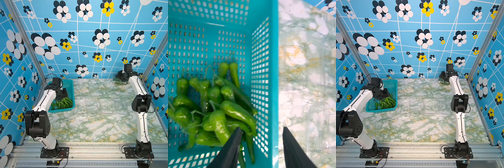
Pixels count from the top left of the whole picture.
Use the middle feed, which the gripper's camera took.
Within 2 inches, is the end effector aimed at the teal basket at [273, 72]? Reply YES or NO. YES.
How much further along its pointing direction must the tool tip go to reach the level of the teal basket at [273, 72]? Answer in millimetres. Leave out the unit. 89
